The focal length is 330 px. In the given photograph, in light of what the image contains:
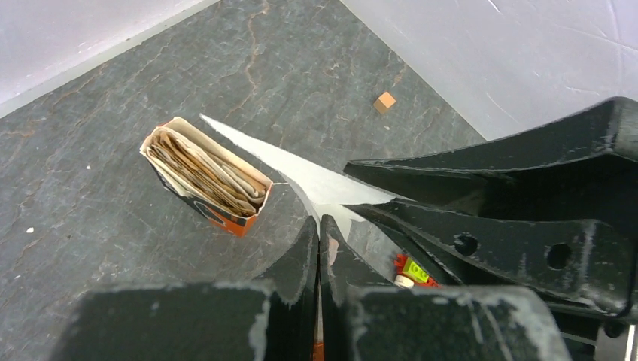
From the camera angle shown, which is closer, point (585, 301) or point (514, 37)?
point (585, 301)

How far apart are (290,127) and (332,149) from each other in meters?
0.078

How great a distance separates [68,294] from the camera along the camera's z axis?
389 mm

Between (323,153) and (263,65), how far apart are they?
186 millimetres

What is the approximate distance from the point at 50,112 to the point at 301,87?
366 mm

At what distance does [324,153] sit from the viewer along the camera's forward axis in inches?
21.22

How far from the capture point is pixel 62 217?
41.1cm

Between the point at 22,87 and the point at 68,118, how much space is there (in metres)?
0.069

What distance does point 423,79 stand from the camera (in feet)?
2.130

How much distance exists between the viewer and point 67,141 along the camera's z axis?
0.441 m

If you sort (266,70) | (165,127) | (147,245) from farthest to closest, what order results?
(266,70), (147,245), (165,127)

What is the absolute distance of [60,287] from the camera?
1.276ft

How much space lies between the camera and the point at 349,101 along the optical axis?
1.916ft

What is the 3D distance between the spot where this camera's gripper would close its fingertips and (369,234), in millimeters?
378

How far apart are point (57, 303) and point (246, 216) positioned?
0.842 ft

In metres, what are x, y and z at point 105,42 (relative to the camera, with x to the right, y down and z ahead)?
(-0.334, -0.213, 0.492)

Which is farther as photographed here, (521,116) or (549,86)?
(521,116)

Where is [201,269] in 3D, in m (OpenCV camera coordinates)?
(-0.165, 0.119, 0.436)

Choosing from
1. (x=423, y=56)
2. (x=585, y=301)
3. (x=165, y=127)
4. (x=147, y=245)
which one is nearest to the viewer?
(x=585, y=301)

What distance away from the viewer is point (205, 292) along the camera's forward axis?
3.3cm

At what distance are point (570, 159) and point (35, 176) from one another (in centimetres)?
55.2

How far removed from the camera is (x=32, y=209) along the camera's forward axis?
1.331 ft

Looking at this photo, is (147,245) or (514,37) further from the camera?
(514,37)

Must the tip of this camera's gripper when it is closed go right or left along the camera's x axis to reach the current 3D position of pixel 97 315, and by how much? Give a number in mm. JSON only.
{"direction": "left", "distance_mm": 20}

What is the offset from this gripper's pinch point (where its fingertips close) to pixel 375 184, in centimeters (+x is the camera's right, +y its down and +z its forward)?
(2.9, -1.7, 2.6)

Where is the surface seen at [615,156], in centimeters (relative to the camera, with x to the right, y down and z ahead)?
(8.4, -0.7, 9.3)

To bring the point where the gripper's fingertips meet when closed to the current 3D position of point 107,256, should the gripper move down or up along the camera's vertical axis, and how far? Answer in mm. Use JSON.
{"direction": "down", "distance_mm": 78}
